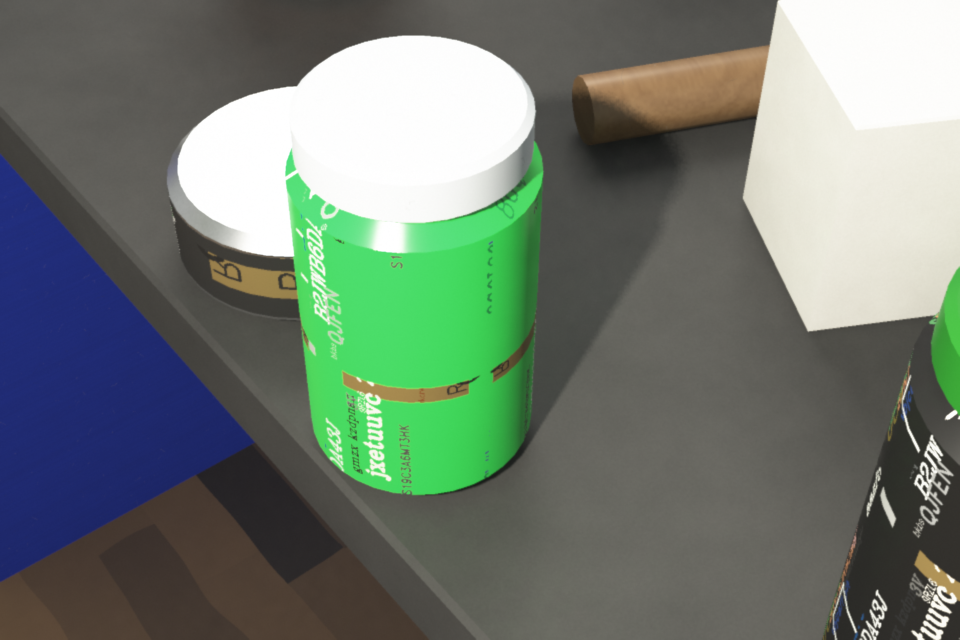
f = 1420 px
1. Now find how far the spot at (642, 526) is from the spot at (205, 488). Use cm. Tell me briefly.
93.9 cm
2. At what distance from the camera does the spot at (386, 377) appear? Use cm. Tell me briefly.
Roughly 36.1 cm from the viewpoint.
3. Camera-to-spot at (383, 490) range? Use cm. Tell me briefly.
40.2 cm, roughly.
